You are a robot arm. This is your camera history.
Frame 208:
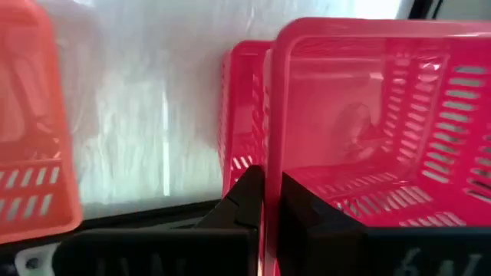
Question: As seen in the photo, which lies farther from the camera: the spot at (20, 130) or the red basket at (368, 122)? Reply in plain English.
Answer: Looks like the red basket at (368, 122).

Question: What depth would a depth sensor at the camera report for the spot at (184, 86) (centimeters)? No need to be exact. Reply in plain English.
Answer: Maybe 19 cm.

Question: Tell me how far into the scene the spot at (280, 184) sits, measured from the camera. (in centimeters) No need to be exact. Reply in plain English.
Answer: Depth: 8 cm.

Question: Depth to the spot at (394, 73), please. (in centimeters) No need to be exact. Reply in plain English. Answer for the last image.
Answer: Depth: 21 cm.

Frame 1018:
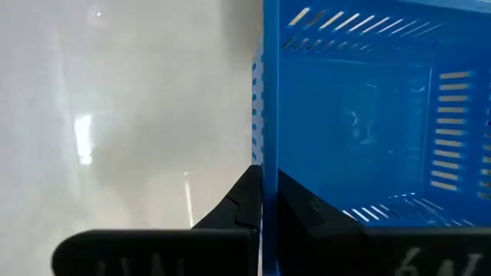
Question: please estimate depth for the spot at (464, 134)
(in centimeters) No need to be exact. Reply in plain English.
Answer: The spot at (464, 134) sits about 20 cm away.

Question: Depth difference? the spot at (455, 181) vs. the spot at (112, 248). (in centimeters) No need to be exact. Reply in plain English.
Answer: It's 17 cm farther away.

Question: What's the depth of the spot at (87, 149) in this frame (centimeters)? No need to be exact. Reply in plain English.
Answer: It's about 23 cm away.

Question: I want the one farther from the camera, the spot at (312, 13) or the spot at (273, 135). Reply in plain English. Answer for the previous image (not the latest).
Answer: That would be the spot at (312, 13).

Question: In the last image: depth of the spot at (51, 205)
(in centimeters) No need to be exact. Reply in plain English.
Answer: It's roughly 22 cm from the lens.

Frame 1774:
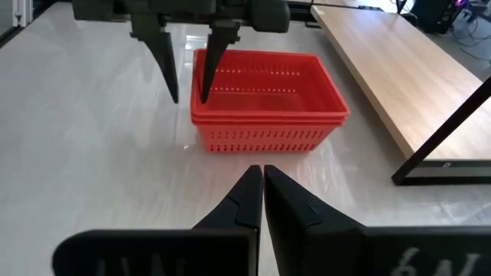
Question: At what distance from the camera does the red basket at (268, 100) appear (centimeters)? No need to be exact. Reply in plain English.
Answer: 35 cm from the camera.

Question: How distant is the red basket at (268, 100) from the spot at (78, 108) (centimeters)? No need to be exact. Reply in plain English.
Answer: ~24 cm

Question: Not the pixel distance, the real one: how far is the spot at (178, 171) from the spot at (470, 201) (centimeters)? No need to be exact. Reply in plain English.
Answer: roughly 32 cm

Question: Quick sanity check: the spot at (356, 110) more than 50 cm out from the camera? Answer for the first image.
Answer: no

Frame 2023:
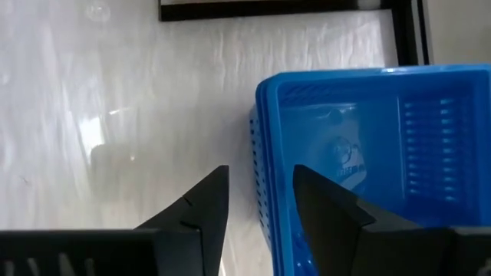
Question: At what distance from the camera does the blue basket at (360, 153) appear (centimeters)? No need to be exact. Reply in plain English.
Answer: Depth: 21 cm.

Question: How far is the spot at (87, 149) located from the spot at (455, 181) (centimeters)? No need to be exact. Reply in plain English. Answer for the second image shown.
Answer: They're about 32 cm apart.

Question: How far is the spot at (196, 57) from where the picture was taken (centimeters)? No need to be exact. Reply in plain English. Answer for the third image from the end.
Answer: 27 cm or so.

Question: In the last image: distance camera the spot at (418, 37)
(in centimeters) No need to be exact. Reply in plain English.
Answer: That's 21 cm.

